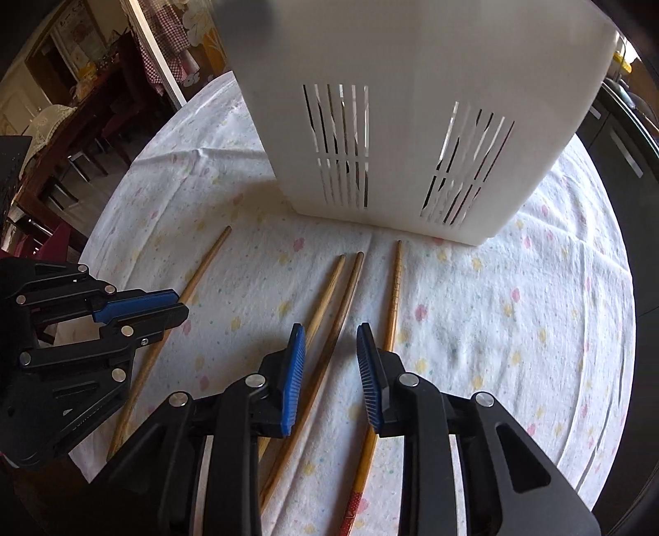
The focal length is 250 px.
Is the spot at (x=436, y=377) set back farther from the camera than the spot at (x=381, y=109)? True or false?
true

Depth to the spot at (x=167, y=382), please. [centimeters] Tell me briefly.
The spot at (x=167, y=382) sits 13.1 cm from the camera.

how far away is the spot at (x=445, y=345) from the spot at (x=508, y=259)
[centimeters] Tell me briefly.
Measured point to point, the spot at (x=508, y=259) and the spot at (x=445, y=345) are 7.4 cm apart.

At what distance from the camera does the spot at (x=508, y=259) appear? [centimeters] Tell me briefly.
The camera sees the spot at (x=508, y=259) at a depth of 13.6 cm.

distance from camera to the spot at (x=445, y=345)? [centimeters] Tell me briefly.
The spot at (x=445, y=345) is at a depth of 12.4 cm.

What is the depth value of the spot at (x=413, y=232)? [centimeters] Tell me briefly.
Along the camera's viewing axis, the spot at (x=413, y=232) is 14.8 cm out.

